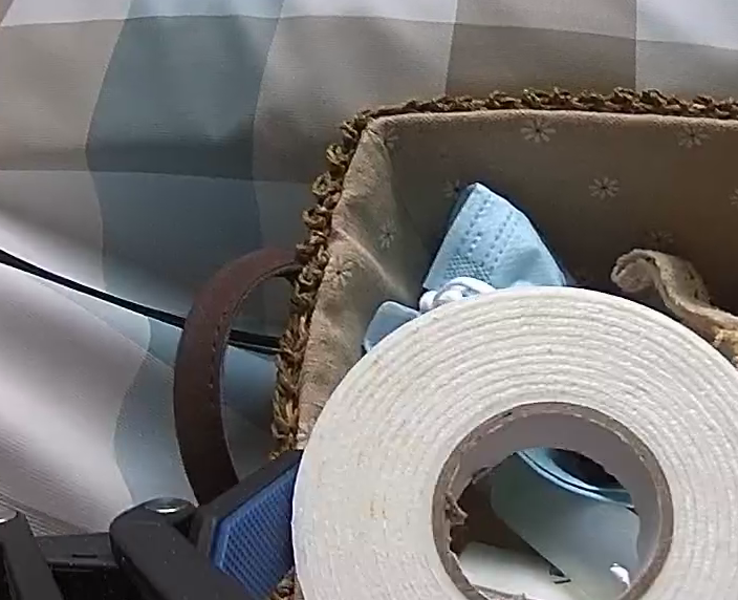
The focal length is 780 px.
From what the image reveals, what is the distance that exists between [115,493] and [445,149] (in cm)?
13.3

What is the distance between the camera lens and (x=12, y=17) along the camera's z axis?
28.7 centimetres

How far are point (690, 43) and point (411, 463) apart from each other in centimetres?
19.4

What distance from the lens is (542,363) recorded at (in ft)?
0.41

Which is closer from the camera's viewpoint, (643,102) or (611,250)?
(643,102)

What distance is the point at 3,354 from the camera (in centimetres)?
17.6

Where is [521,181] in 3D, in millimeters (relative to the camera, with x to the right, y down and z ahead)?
(46, -36, 235)

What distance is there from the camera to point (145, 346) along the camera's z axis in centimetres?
22.0

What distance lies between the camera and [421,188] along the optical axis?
23.5cm

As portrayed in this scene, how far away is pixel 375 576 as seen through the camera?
115mm

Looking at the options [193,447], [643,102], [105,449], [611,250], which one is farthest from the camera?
[611,250]

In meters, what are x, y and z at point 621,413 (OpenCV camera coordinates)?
(0.040, 0.018, 0.120)

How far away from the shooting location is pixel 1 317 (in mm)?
179

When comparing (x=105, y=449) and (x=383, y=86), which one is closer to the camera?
(x=105, y=449)

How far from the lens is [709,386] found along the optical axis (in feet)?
0.39

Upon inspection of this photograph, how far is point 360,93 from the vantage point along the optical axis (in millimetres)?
253

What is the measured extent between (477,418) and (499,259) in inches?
3.46

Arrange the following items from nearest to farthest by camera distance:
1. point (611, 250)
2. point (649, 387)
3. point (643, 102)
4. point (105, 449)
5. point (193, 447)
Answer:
point (649, 387), point (193, 447), point (105, 449), point (643, 102), point (611, 250)

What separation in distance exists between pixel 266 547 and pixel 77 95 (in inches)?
8.15

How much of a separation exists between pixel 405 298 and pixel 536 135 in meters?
0.06

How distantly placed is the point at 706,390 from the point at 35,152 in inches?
9.57

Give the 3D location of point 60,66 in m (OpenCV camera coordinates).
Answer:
(-0.121, -0.085, 0.274)
